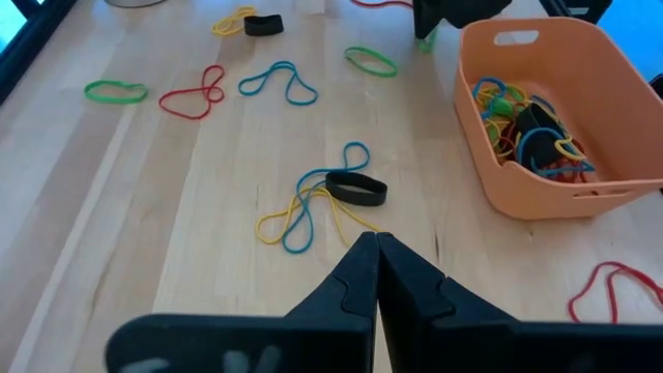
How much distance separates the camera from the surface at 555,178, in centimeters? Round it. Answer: Around 31 cm
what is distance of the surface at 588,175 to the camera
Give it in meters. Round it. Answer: Around 0.33 m
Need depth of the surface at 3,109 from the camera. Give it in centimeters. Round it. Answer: Around 39 cm
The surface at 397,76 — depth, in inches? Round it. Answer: Around 16 in
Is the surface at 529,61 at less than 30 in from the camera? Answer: Yes
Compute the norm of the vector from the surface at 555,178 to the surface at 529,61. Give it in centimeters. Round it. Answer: Around 15 cm
